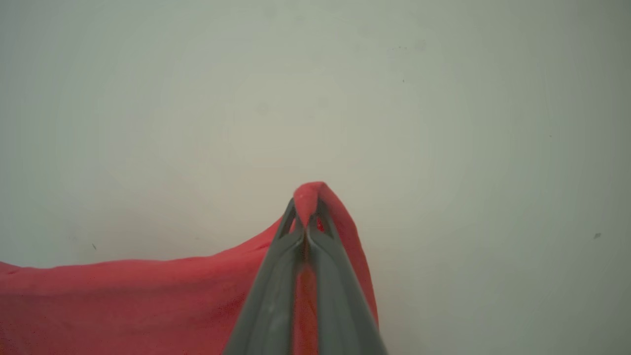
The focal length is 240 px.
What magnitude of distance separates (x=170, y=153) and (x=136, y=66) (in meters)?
0.107

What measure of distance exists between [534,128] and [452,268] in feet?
0.455

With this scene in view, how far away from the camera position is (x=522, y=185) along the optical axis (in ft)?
0.655

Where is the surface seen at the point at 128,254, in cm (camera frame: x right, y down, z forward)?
(-26.1, 8.2, 32.5)

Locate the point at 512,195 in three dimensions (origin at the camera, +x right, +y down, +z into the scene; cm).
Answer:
(16.8, 0.0, 20.3)

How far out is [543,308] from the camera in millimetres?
217

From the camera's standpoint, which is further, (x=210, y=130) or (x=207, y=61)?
(x=207, y=61)

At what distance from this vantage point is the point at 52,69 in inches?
11.87

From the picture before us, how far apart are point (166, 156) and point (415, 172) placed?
0.272 meters

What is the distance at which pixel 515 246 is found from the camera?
0.211 meters

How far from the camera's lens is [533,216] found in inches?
7.98

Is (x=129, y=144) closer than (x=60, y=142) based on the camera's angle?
Yes

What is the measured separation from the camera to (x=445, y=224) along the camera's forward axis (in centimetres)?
22.1

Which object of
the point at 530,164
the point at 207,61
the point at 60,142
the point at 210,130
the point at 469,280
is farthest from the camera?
the point at 60,142

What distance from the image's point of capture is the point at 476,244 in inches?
8.60

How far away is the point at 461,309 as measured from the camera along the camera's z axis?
236 mm

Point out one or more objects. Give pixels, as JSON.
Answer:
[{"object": "garment", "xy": [123, 301]}]

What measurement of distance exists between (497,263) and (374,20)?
0.979ft
